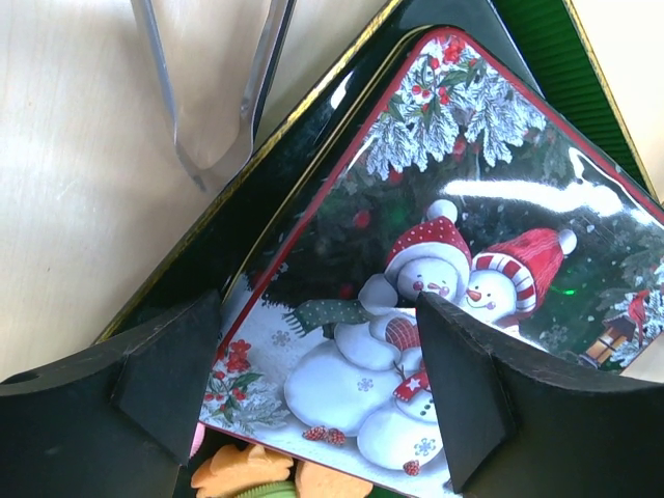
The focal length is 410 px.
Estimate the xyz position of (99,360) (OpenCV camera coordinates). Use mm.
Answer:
(-49, 22, 84)

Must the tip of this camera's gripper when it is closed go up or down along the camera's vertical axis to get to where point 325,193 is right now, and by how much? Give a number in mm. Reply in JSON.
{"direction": "up", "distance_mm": 36}

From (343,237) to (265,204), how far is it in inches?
1.12

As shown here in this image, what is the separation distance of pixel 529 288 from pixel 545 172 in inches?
1.79

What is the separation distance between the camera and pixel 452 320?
109mm

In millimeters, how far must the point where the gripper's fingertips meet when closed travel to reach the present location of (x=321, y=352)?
21

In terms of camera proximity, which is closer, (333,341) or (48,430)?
(48,430)

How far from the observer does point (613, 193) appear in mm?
148

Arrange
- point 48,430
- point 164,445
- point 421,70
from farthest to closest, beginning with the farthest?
point 421,70 > point 164,445 > point 48,430

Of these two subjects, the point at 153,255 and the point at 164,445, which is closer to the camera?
the point at 164,445

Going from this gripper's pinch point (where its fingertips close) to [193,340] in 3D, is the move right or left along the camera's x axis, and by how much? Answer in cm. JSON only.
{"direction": "left", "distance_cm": 3.6}

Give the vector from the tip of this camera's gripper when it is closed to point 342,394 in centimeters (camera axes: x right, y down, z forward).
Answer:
(0.9, 4.0, 1.3)

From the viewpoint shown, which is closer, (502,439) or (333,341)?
(502,439)

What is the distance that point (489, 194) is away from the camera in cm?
13.9

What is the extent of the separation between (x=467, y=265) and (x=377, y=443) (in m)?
0.086

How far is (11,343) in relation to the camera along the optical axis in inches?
5.52

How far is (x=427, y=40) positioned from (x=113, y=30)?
0.090m

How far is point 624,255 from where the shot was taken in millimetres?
161

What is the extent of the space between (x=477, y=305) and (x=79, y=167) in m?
0.144

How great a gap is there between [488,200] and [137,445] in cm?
12.4

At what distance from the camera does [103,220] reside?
13.2cm

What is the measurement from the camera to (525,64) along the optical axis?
0.488 feet

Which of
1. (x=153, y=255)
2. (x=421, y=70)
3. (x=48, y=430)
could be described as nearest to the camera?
(x=48, y=430)

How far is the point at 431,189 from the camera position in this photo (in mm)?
136

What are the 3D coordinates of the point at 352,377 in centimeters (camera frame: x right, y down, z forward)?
(0.7, 4.8, 16.0)

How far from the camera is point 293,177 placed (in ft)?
0.442

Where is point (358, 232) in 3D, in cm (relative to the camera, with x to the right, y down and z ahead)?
(0.8, -0.7, 13.7)
